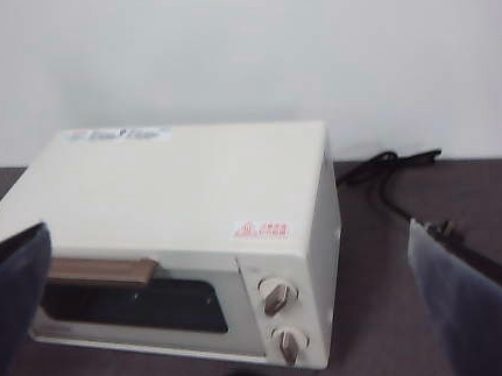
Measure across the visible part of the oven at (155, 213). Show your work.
True size ≈ 26.6 cm
Edges: (143, 351), (164, 125)
Size in the image = √((164 − 143)² + (351 − 125)²) = 227 px
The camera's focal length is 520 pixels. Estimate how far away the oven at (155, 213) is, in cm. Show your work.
Distance from the camera = focal length × true size / size in the image = 520 × 26.6 / 227 = 60.9 cm
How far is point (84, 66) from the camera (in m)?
0.859
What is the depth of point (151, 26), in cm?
79.1
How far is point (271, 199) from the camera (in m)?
0.511
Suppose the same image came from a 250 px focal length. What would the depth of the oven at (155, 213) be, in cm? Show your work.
Distance from the camera = focal length × true size / size in the image = 250 × 26.6 / 227 = 29.3 cm
